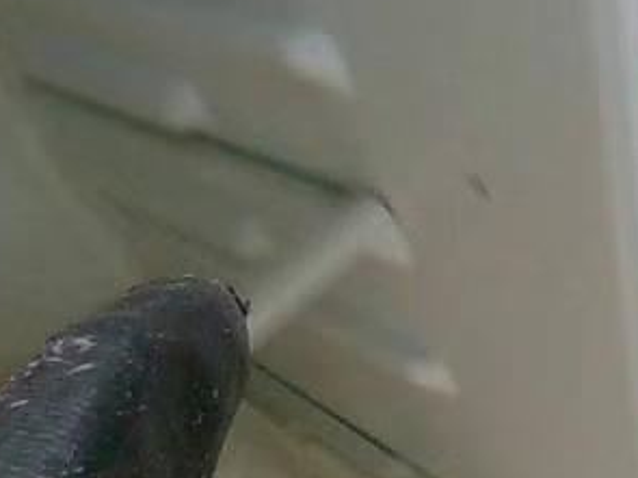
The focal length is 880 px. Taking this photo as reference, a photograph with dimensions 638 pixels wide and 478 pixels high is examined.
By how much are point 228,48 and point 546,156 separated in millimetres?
101

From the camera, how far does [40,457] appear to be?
6.5cm

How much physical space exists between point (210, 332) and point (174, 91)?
0.204 meters

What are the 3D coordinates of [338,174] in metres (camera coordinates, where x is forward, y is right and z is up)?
(0.248, 0.006, 0.018)

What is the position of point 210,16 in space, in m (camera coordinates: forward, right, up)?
(0.241, -0.028, 0.058)

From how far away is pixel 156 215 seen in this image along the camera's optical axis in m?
0.378

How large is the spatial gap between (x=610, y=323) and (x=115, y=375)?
15.9 cm

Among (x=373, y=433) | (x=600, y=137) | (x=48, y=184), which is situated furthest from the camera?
(x=48, y=184)

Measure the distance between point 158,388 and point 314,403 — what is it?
0.325m

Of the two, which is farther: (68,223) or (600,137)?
(68,223)

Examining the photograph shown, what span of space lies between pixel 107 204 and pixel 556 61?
0.939 feet

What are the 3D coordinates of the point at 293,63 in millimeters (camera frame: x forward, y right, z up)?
(229, -6, 44)

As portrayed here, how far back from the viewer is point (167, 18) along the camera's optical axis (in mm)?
258

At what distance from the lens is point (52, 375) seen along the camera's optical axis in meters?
0.075

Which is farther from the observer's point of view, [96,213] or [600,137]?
[96,213]

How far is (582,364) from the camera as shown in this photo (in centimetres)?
22.7

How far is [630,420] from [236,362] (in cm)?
16.4

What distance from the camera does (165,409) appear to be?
79 mm

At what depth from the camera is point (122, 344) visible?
0.258ft

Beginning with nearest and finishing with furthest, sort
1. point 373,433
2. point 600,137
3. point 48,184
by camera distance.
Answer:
1. point 600,137
2. point 373,433
3. point 48,184

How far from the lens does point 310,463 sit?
0.386 m

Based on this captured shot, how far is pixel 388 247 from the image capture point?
25.6 centimetres
